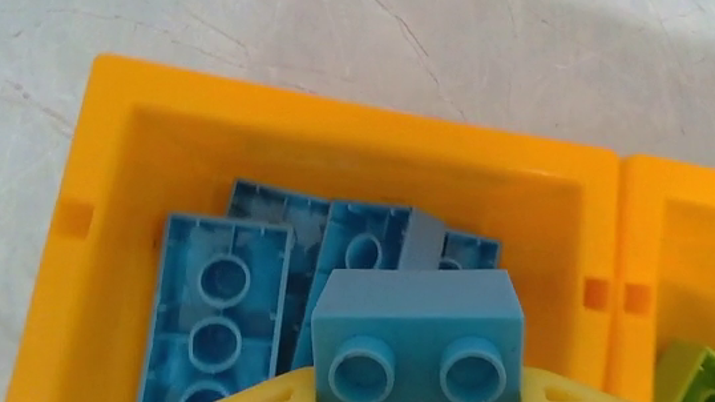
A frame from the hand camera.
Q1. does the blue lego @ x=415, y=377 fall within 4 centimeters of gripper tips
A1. yes

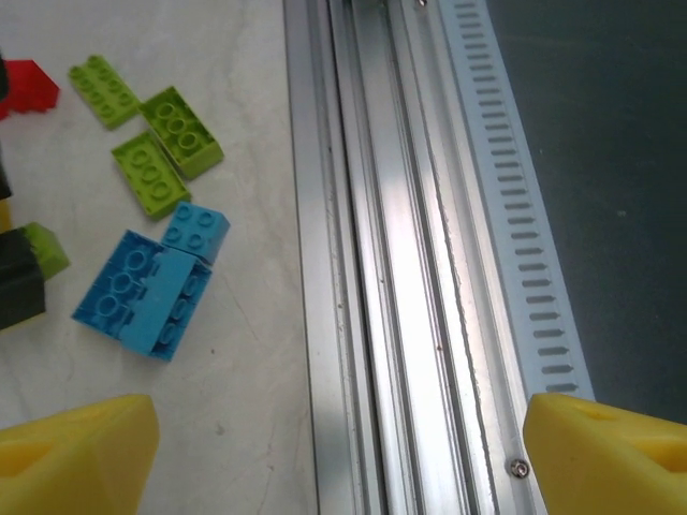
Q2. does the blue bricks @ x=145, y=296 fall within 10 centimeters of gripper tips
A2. no

